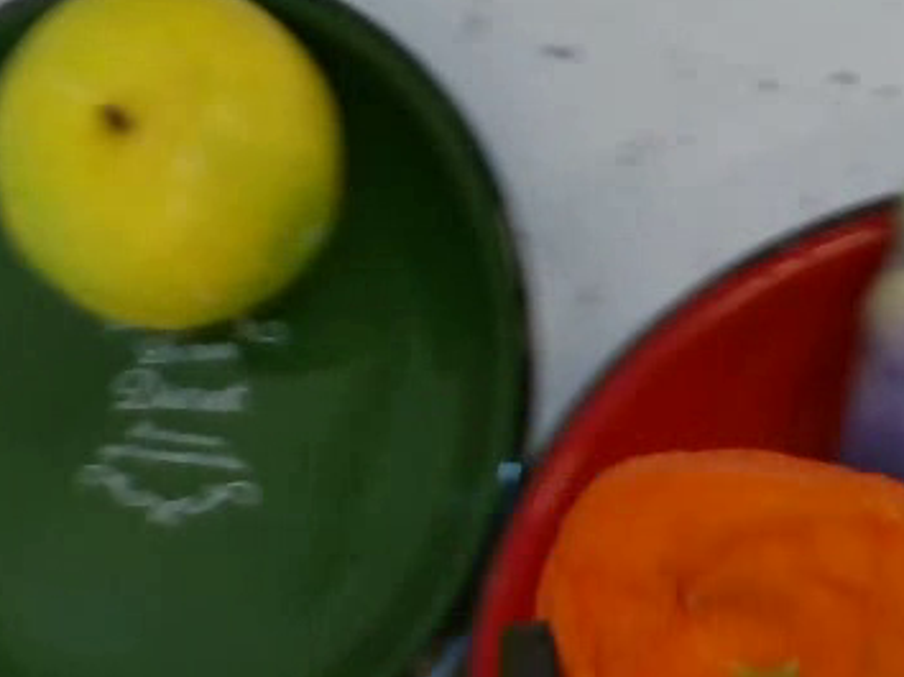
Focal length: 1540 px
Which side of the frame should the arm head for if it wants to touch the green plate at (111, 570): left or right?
left
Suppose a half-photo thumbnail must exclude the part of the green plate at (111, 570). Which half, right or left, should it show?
right
